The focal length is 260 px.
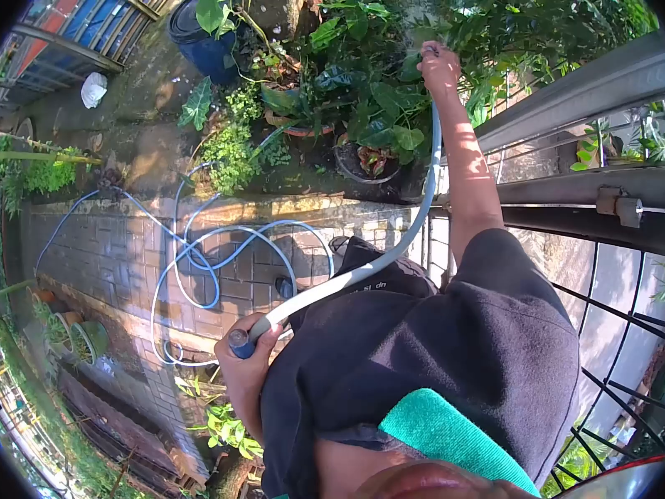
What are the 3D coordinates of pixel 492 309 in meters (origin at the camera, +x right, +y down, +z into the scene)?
(0.117, 0.045, 0.156)

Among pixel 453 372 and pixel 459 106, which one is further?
pixel 459 106

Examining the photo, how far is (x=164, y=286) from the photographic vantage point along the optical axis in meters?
1.341

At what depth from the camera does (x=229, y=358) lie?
27.2cm

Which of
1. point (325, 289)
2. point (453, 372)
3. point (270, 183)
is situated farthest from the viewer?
point (270, 183)

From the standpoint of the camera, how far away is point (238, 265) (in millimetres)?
1304

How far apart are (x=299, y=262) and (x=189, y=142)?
96.1 cm

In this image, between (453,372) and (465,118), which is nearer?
(453,372)

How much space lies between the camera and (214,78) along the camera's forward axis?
91.5cm

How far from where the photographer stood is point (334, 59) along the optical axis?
64.6 centimetres

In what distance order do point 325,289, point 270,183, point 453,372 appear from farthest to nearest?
1. point 270,183
2. point 325,289
3. point 453,372

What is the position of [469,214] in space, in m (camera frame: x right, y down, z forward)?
(0.190, -0.049, 0.316)

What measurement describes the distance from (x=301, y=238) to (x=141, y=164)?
3.907 feet

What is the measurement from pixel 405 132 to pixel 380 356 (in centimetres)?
61.4

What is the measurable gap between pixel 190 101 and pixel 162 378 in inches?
75.00

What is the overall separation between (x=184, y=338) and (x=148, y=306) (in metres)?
0.333

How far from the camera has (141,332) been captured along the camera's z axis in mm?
1429

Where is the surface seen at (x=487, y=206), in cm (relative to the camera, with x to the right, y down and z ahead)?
(21.5, -5.9, 30.5)

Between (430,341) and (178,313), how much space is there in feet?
5.348

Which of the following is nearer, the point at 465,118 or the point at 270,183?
the point at 465,118

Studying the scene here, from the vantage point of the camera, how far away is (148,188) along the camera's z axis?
1281 mm

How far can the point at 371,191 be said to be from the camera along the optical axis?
4.298ft

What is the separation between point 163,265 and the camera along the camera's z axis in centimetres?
132.8
